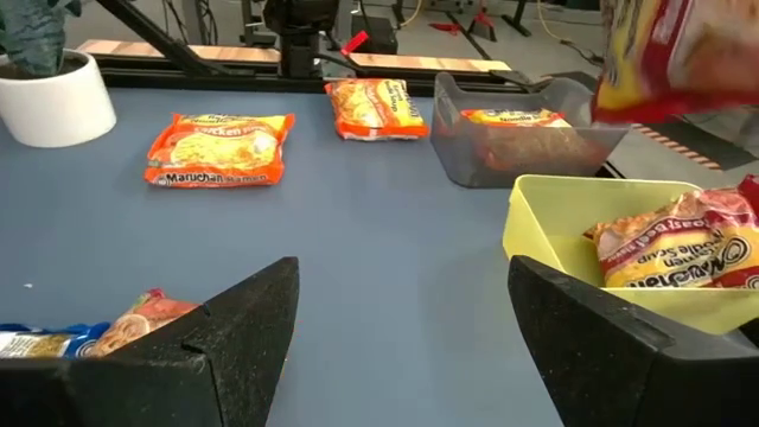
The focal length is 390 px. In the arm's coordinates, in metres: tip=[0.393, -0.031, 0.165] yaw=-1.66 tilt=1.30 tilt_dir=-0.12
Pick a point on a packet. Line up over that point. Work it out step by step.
Packet: pixel (217, 150)
Spot straight below the gripper: below the picture
Error right in the picture ≈ -0.158 m
Error up in the picture ≈ 0.262 m
Picture right, in the arm's axes = (cos(yaw), sin(yaw)) = (cos(-1.66), sin(-1.66)) = (-0.089, -0.996)
Picture up, in the arm's axes = (-sin(yaw), cos(yaw)) = (0.996, -0.089)
Move = error right * picture right + error up * picture up = -0.158 * (-0.089, -0.996) + 0.262 * (0.996, -0.089) = (0.275, 0.134) m
Goal = tip + move = (0.393, -0.031) + (0.275, 0.134) = (0.668, 0.103) m
Length of the move = sqrt(0.275^2 + 0.134^2) = 0.306 m
Lined up before moving (within 0.02 m)? 0.306 >= 0.02, so no
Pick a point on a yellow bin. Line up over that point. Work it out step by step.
Yellow bin: pixel (560, 203)
Spot straight below the gripper: below the picture
Error right in the picture ≈ 0.161 m
Error up in the picture ≈ 0.205 m
Picture right, in the arm's axes = (cos(yaw), sin(yaw)) = (cos(-1.66), sin(-1.66)) = (-0.089, -0.996)
Picture up, in the arm's axes = (-sin(yaw), cos(yaw)) = (0.996, -0.089)
Move = error right * picture right + error up * picture up = 0.161 * (-0.089, -0.996) + 0.205 * (0.996, -0.089) = (0.190, -0.179) m
Goal = tip + move = (0.393, -0.031) + (0.190, -0.179) = (0.583, -0.210) m
Length of the move = sqrt(0.190^2 + (-0.179)^2) = 0.261 m
Lined up before moving (within 0.02 m)? 0.261 >= 0.02, so no
